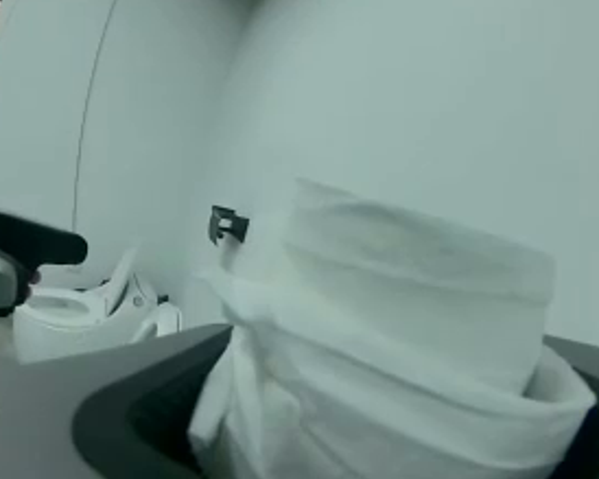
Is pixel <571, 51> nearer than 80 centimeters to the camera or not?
Yes.

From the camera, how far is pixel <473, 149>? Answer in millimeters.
538

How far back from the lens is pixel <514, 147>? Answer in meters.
0.466

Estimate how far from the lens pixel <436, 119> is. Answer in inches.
24.4

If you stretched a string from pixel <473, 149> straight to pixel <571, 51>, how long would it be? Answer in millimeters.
254

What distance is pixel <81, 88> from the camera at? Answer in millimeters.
1814

